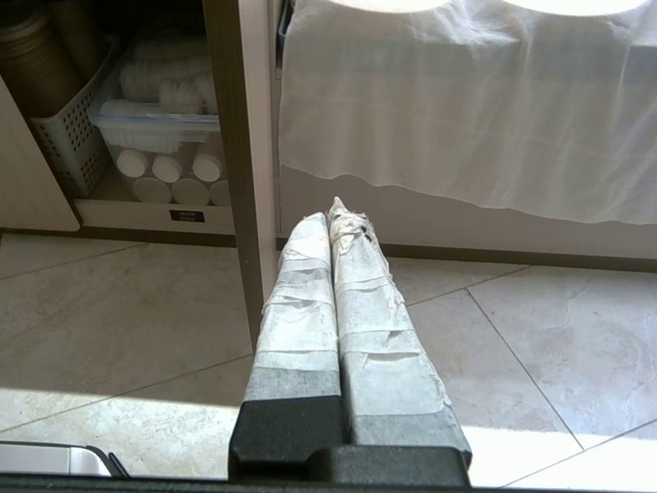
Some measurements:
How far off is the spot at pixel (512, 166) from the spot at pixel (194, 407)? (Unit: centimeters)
approx 66.0 cm
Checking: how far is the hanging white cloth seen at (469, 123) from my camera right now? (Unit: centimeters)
I'd say 69.2 cm.
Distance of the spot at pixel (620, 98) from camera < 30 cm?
no
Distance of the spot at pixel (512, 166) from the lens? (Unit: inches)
Depth: 29.5 in.
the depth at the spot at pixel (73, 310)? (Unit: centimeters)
I'd estimate 82.6 cm.
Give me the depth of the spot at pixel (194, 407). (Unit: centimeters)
Looks like 72.4 cm.
